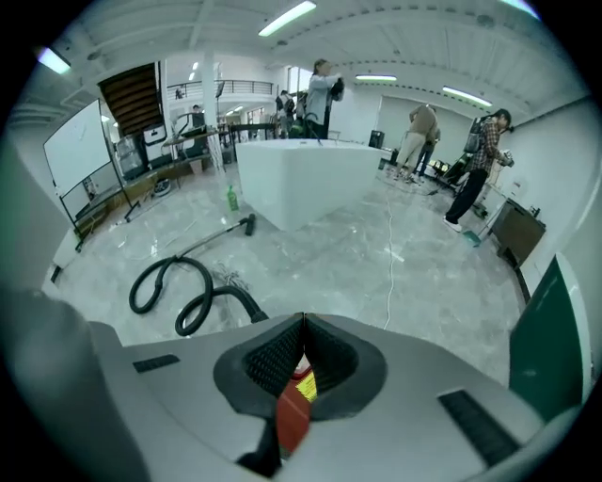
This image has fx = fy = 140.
* **nearer to lens (the surface at <312, 209> / the surface at <234, 284>):** the surface at <234, 284>
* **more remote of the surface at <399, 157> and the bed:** can't see any bed
